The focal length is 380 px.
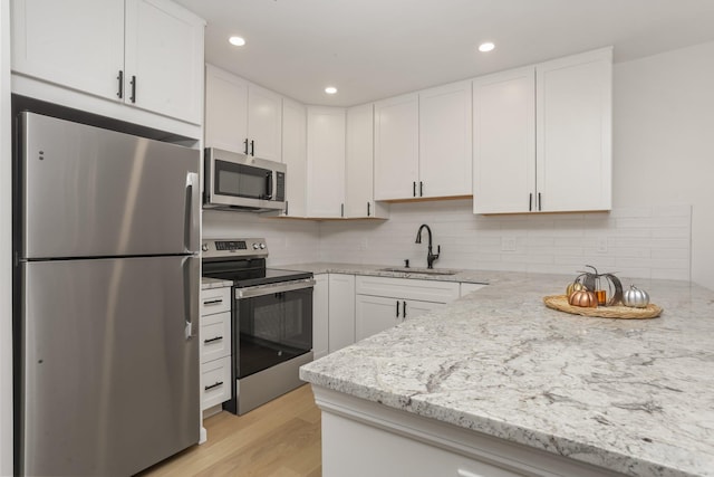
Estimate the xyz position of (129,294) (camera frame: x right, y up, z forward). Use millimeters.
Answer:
(-1022, -251, 1706)

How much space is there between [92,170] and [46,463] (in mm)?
1162

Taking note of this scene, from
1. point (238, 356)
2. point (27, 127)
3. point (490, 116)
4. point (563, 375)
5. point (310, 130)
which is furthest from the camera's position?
point (310, 130)

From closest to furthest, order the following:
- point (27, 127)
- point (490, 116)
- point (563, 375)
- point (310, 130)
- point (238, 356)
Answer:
point (563, 375) → point (27, 127) → point (238, 356) → point (490, 116) → point (310, 130)

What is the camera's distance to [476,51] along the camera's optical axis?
254cm

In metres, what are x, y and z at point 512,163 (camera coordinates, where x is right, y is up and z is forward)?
(1.15, 0.55, 2.80)

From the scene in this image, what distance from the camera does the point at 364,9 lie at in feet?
6.77

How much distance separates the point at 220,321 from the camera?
236 centimetres

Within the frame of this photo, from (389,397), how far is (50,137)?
5.22 ft

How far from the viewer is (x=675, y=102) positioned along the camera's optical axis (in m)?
2.55

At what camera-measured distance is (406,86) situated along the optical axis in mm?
3137

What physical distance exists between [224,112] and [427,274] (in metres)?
1.97

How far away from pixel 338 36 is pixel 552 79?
1.51 metres

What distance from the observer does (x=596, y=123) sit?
8.21 feet

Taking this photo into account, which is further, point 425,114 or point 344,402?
point 425,114

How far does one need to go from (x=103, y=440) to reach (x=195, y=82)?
1.79 m

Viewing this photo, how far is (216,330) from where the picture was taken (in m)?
2.34

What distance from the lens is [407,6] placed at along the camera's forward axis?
6.66 ft

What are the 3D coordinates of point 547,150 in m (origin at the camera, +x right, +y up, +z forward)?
(1.34, 0.62, 2.66)

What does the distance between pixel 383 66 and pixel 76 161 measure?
2048 mm

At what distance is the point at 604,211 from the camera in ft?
8.75

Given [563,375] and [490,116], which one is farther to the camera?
[490,116]

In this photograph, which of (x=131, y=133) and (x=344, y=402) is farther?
(x=131, y=133)
